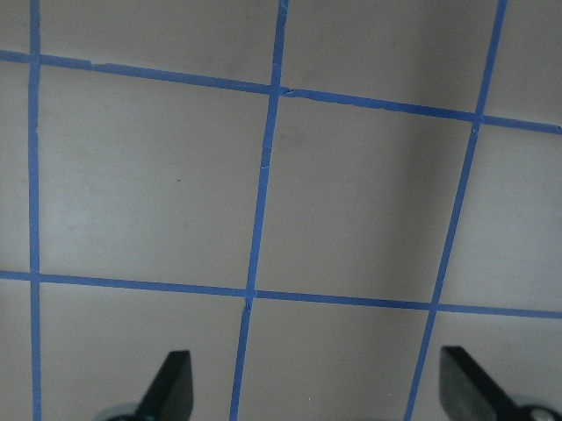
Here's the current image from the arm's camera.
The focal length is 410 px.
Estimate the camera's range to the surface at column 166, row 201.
458 millimeters
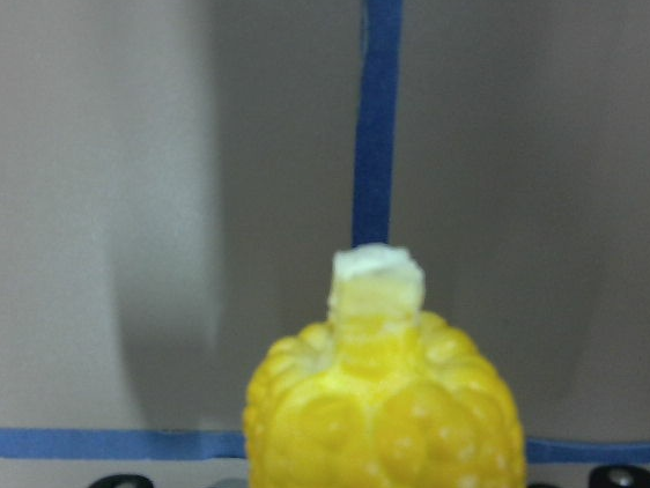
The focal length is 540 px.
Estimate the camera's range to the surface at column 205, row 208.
144 millimeters
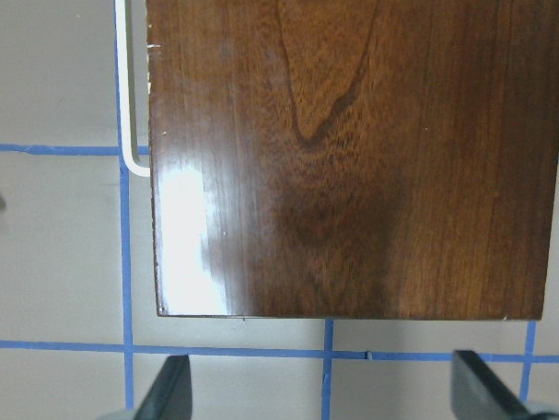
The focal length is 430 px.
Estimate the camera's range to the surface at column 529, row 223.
276 millimeters
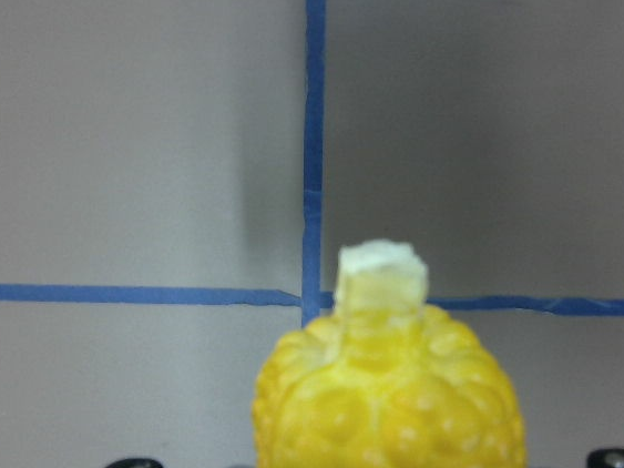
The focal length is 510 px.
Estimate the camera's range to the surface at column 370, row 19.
264 millimeters
